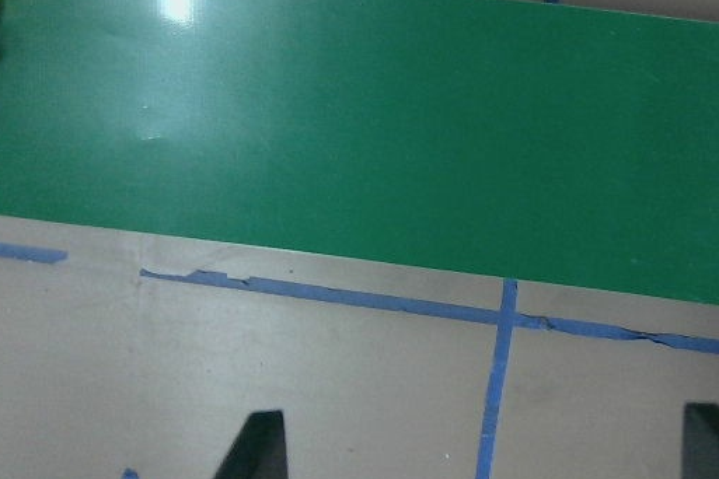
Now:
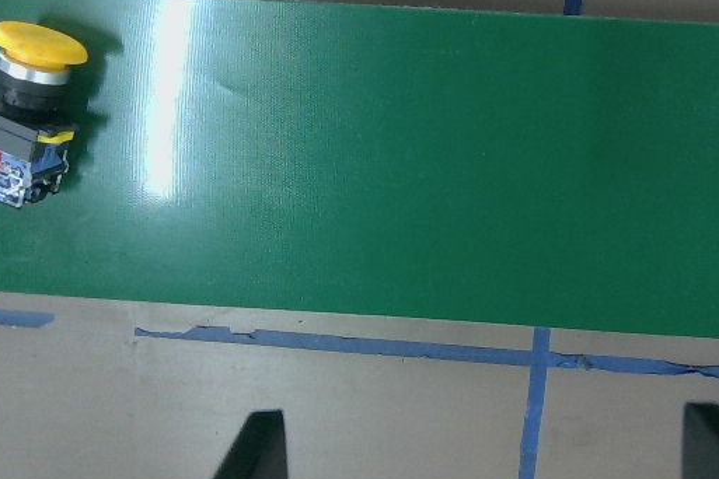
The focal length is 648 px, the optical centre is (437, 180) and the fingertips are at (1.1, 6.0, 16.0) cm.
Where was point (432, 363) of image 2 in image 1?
[409, 317]
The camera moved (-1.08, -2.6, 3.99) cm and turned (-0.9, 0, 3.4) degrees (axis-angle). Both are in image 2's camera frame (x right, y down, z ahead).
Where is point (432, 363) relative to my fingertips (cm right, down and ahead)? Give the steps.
Match in image 1: (409, 317)
Lens distortion: small
Without the rotation = (409, 317) rotated by (0.9, 0, -3.4) degrees = (417, 308)
Disparity in y = 308 - 363 = -55 px
Pixels from centre = 308 - 180 = 128 px
Depth = (focal length * move down - pixels from centre * move ahead) / disparity = (648 * (-2.6) - 128 * 3.99) / (-55) = (-1684.8 - 510.72) / (-55) = -2195.52 / (-55) = 39.9 cm
Right of the camera = (x - centre x) * depth / focal length = (432 - 437) * 39.9 / 648 = -0.3 cm
Down from the camera = (y - centre y) * depth / focal length = (363 - 180) * 39.9 / 648 = 11.3 cm
From the fingertips = (right, down, depth) - fingertips = (-0.3, 11.3, 39.9) - (1.1, 6.0, 16.0) = (-1.4, 5.3, 23.9) cm
Is that point where the fingertips would close? no
